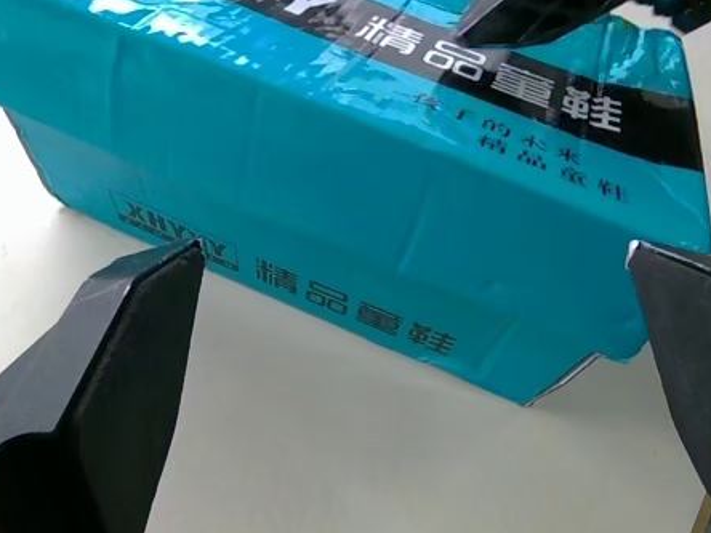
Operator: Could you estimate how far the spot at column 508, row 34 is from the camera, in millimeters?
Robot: 173
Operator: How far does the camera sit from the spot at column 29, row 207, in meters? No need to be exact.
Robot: 0.23
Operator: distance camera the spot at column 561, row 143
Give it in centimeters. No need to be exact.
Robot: 15
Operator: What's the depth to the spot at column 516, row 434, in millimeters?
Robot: 217
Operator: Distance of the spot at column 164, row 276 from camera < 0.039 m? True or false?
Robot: false
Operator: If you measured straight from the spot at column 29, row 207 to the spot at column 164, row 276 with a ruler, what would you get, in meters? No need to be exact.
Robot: 0.18
